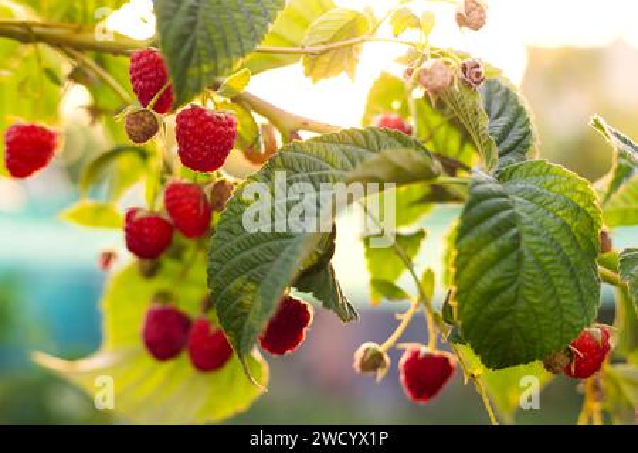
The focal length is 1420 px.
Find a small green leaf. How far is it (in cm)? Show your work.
Position in the image: (526, 262)
Edges: (511, 365), (543, 162)
Apparent size = √((543 − 511)² + (365 − 162)²) = 206 px
Real size ≈ 6.4 cm
Depth = focal length × real size / apparent size = 1420 × 6.4 / 206 = 44.1 cm
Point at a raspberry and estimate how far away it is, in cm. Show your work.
Position in the image: (204, 138)
Edges: (203, 108), (204, 171)
Apparent size = √((204 − 203)² + (171 − 108)²) = 63 px
Real size ≈ 2.1 cm
Depth = focal length × real size / apparent size = 1420 × 2.1 / 63 = 47.3 cm
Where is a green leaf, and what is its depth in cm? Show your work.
Position in the image: (291, 251)
Edges: (214, 305), (379, 129)
Apparent size = √((379 − 214)² + (305 − 129)²) = 241 px
Real size ≈ 7.4 cm
Depth = focal length × real size / apparent size = 1420 × 7.4 / 241 = 43.6 cm
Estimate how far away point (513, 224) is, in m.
0.442
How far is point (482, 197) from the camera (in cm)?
43.6
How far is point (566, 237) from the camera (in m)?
0.445
